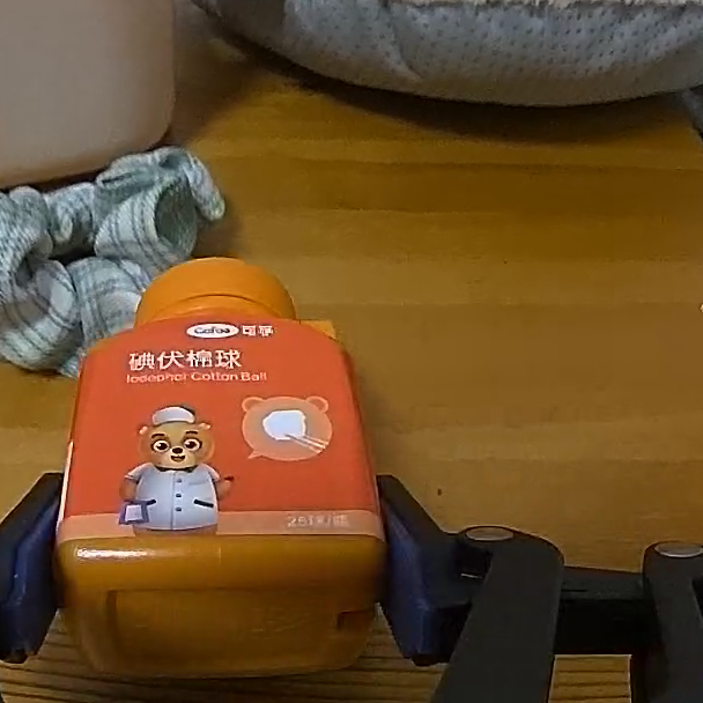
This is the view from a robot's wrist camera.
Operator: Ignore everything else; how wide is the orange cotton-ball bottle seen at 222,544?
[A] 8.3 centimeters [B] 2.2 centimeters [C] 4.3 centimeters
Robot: [C] 4.3 centimeters
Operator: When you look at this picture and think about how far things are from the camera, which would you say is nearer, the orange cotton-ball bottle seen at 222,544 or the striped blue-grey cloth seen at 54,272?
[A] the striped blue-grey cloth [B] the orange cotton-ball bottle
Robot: [B] the orange cotton-ball bottle
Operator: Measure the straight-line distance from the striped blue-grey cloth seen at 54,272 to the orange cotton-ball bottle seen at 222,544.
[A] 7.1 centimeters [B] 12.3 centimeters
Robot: [B] 12.3 centimeters
